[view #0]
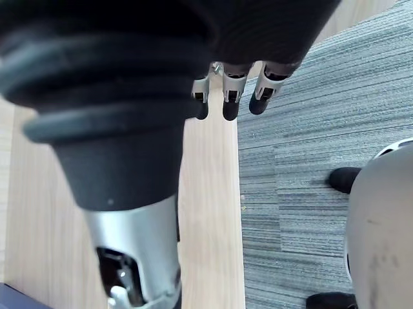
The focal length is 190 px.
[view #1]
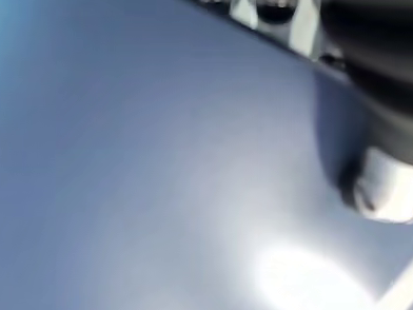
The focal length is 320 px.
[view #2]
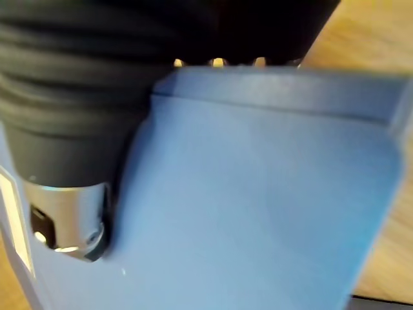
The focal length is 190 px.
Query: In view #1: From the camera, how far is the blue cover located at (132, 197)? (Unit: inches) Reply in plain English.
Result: About 5 in from the camera.
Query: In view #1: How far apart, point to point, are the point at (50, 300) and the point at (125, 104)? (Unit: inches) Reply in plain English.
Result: ~3 in
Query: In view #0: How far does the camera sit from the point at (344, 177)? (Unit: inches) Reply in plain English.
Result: I'd estimate 19 in.
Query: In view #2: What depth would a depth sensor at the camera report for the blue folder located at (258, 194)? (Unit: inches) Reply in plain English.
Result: 3 in, roughly.
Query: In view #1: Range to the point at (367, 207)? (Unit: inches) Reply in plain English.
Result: Maybe 5 in.
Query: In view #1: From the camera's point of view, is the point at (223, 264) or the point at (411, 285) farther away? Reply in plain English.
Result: I think the point at (411, 285).
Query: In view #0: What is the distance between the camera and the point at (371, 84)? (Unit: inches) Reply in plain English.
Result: It's 20 in away.
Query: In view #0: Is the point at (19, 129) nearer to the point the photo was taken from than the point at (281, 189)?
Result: yes
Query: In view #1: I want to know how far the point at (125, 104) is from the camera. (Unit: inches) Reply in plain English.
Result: It's 3 in away.
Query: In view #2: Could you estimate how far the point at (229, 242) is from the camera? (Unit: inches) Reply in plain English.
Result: 3 in from the camera.
